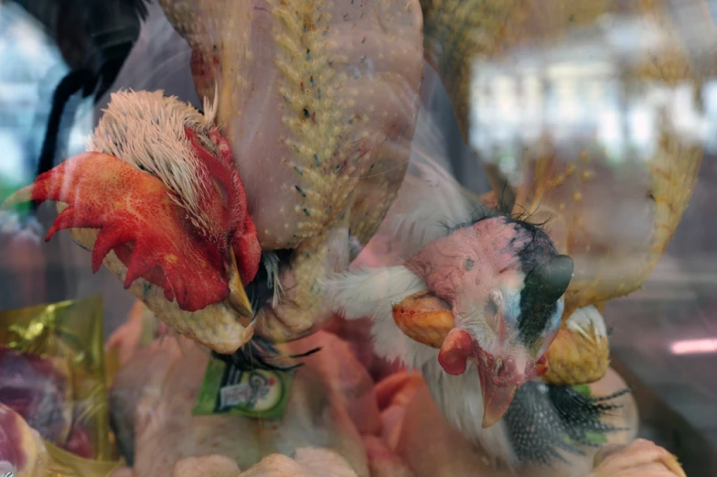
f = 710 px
**How far away from the viewer does the green label tag sit in millimetres? Tell me briefly.**
I'd estimate 277 millimeters.

